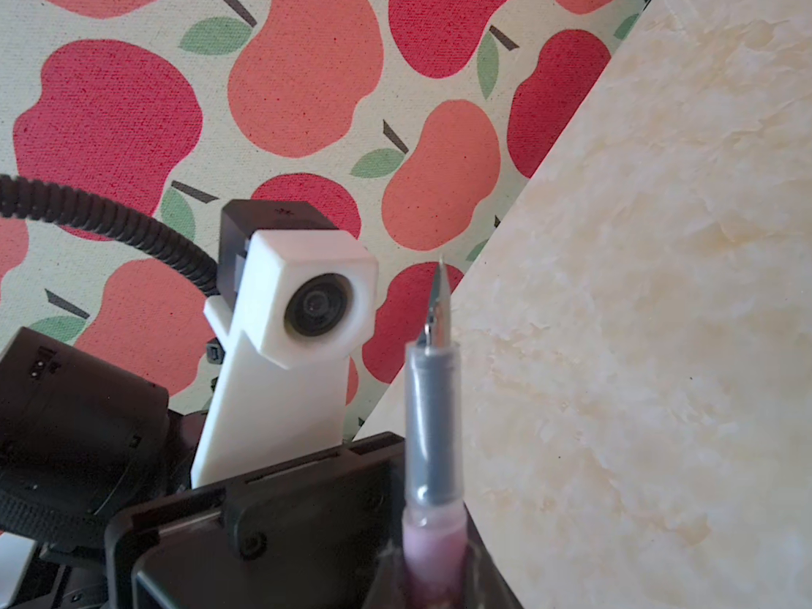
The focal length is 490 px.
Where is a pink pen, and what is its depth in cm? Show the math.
Location: (434, 520)
Opposite edges: (405, 508), (464, 508)
Span in the image = 464 − 405 = 59 px
Real span ≈ 1.1 cm
Distance = focal length × real span / span in the image = 490 × 1.1 / 59 = 9.1 cm
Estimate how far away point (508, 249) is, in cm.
57.9
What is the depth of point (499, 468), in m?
0.451
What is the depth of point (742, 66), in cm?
44.1
